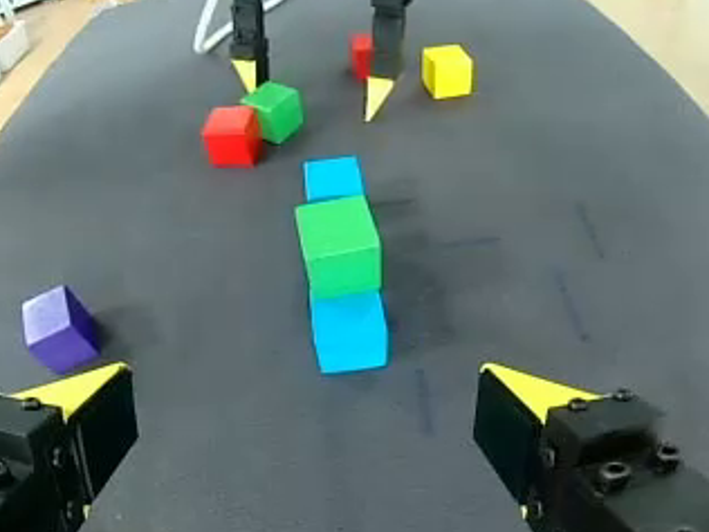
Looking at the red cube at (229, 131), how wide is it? About 4 cm.
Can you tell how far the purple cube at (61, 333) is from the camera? About 20 cm.
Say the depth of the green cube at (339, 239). About 18 cm.
